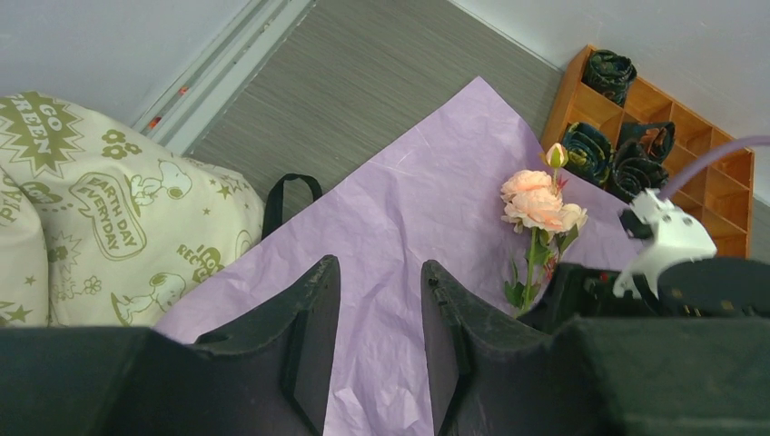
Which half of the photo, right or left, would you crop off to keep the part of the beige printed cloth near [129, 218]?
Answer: right
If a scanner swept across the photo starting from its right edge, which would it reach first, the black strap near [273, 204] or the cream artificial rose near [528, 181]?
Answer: the cream artificial rose
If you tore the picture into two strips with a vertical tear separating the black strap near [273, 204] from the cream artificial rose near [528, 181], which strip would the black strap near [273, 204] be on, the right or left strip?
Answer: left
